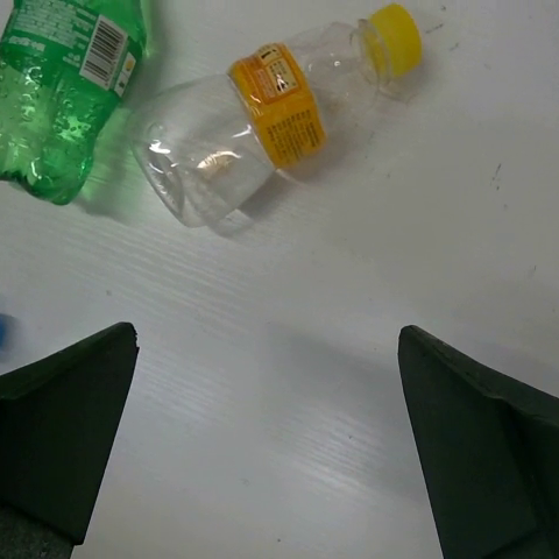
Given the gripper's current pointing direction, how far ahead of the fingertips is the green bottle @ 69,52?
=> 14 centimetres
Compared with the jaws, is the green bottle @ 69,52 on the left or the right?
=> left
